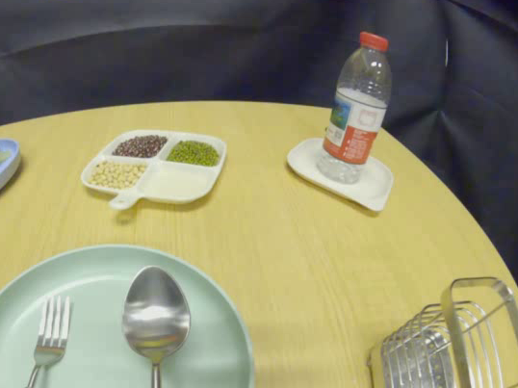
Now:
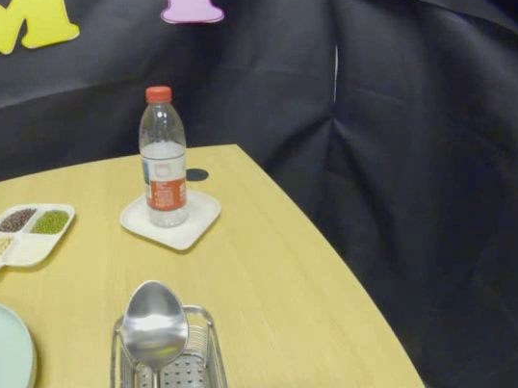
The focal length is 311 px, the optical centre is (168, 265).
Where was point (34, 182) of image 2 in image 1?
[144, 113]
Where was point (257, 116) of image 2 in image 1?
hidden
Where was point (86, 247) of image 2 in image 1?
[250, 191]
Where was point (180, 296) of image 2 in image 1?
[385, 263]
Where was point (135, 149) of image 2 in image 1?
[250, 99]
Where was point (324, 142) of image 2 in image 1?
[428, 131]
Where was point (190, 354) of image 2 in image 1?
[421, 333]
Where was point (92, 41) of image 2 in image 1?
out of view
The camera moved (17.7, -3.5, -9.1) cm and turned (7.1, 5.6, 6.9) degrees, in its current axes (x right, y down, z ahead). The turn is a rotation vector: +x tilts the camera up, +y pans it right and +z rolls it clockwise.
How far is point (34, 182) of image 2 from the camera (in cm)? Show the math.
Same point in image 1: (144, 113)
Lens distortion: too large to triangulate
Depth: about 65.0 cm
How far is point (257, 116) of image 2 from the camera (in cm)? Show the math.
Same point in image 1: hidden, so can't triangulate
Depth: about 77.5 cm
